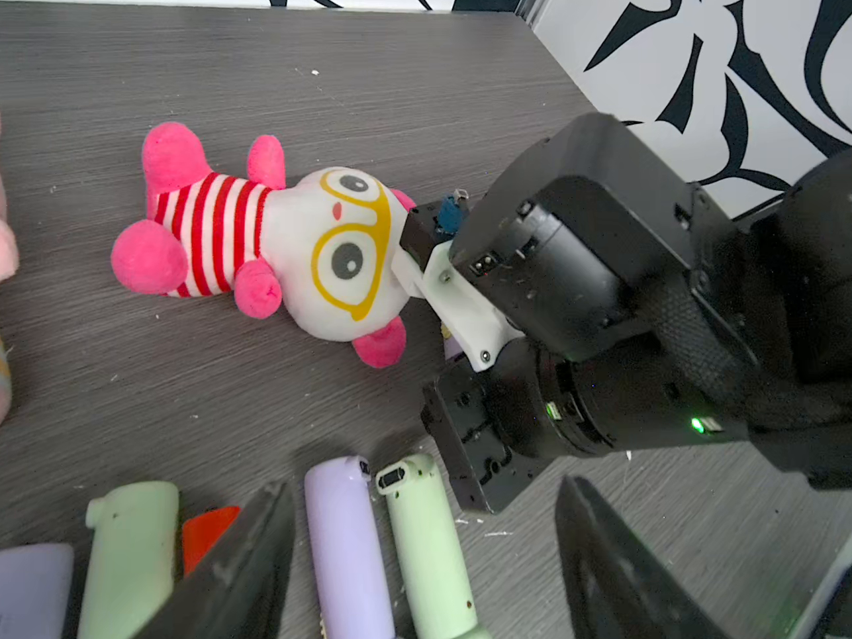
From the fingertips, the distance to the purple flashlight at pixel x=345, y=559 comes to 17.5 cm.
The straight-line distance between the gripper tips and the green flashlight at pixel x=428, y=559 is 19.3 cm.
